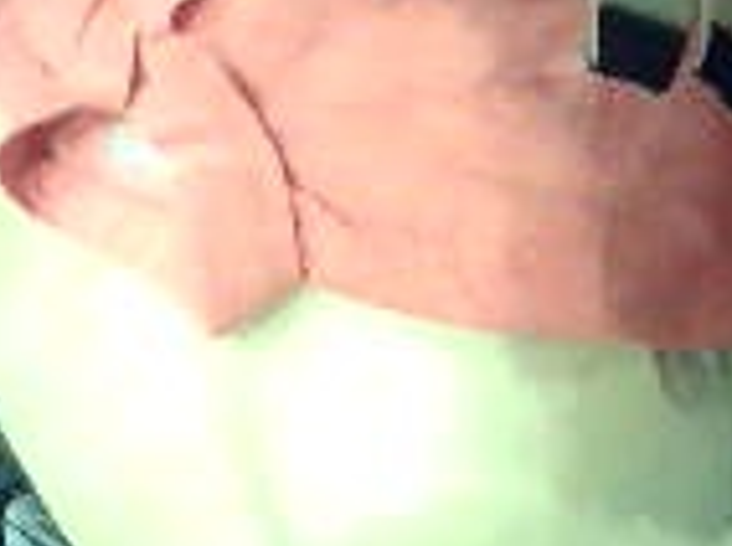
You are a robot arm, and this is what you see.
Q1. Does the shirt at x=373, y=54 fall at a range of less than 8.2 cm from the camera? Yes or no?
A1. No

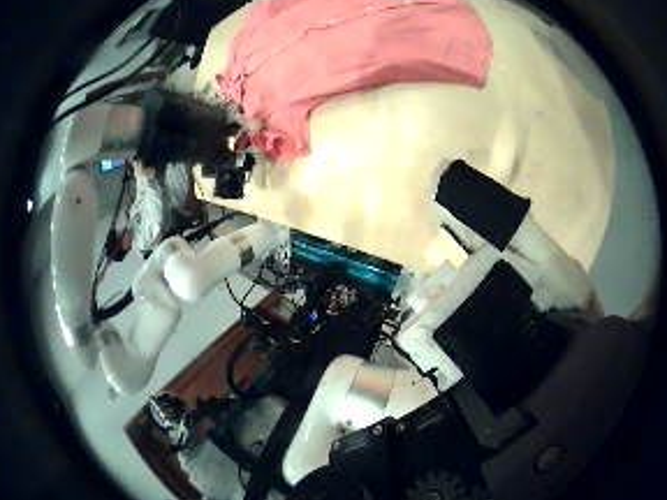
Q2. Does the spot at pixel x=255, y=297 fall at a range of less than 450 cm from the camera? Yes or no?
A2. Yes

